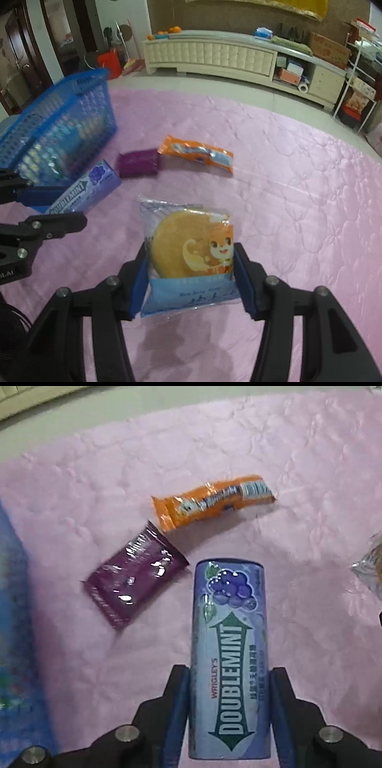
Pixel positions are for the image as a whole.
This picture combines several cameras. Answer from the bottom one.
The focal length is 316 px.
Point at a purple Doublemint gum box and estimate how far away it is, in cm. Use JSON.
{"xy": [229, 659], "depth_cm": 11.2}
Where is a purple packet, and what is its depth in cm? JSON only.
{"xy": [135, 577], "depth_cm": 23.3}
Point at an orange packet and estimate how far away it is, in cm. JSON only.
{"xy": [215, 499], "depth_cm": 25.1}
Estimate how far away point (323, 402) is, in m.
0.38
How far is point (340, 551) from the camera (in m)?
0.26
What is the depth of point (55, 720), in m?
0.18
